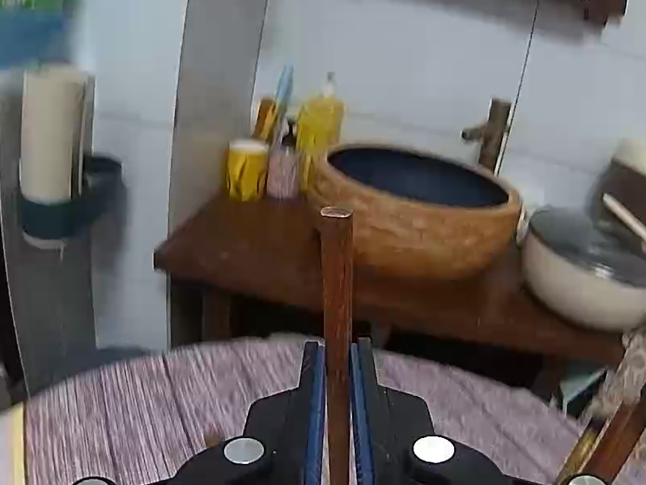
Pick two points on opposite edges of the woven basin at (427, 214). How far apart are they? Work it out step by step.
Physical size ≈ 33.4 cm
Edge pixels: (309, 185), (509, 241)
Apparent size = √((509 − 309)² + (241 − 185)²) = 208 px
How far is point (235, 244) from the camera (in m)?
0.815
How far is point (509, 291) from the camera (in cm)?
81.4
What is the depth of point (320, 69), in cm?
105.4
